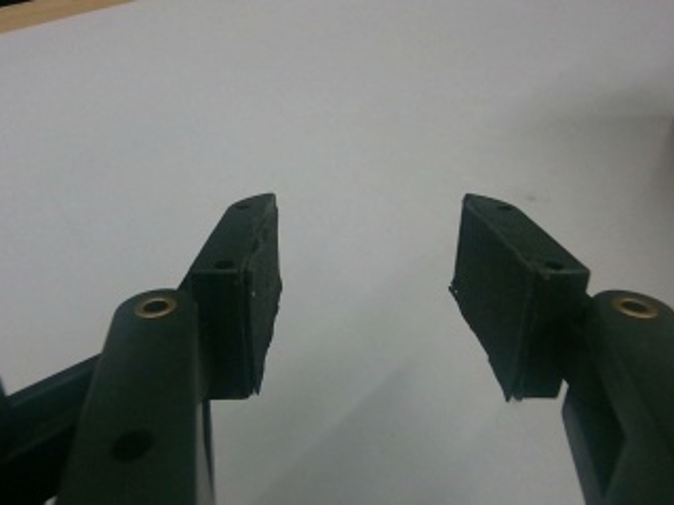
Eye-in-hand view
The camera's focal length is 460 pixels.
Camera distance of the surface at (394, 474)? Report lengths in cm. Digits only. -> 12.7
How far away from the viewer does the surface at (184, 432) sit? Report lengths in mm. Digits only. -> 53
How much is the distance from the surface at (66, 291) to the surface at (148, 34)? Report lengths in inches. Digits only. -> 8.2
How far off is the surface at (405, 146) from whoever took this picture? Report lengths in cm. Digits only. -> 23.1
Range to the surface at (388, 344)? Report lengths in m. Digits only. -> 0.155
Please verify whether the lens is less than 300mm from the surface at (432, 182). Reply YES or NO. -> YES
